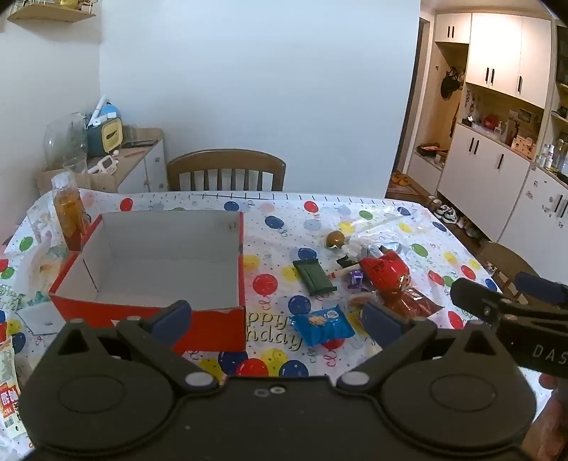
### Teleop here, how wide is the blue cookie packet located at <324, 325> so I can set the jaws?
1: 0.034 metres
2: 0.049 metres
3: 0.072 metres
2: 0.049 metres

### Which one is more in the foreground, the red box located at <138, 261> or the blue cookie packet located at <324, 325>?
1: the blue cookie packet
2: the red box
1: the blue cookie packet

### Need depth of the bottle located at <67, 204> from the camera.
1: 0.889 metres
2: 0.589 metres
3: 0.390 metres
3: 0.390 metres

### what's the real distance the red box located at <138, 261> to the bottle located at <67, 204>
1: 0.067 metres
2: 0.136 metres
3: 0.095 metres
4: 0.193 metres
4: 0.193 metres

